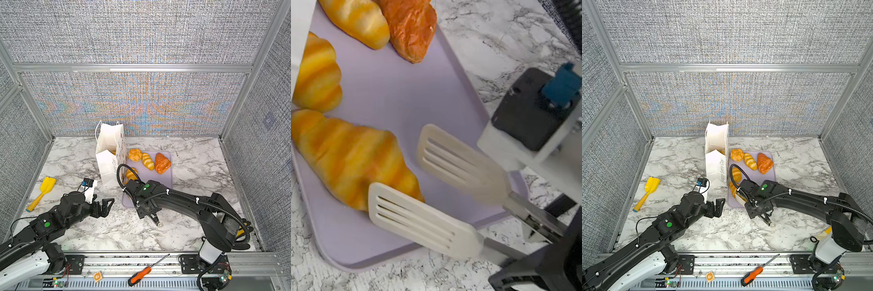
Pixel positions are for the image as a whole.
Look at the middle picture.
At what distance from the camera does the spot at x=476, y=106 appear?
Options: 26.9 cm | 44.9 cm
44.9 cm
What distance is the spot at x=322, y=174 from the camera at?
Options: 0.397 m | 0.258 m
0.258 m
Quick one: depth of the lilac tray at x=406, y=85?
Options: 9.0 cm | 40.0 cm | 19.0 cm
40.0 cm
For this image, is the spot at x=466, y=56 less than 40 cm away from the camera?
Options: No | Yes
No
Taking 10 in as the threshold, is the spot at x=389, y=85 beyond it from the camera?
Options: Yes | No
Yes
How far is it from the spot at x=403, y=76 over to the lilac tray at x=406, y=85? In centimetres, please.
1.3 cm
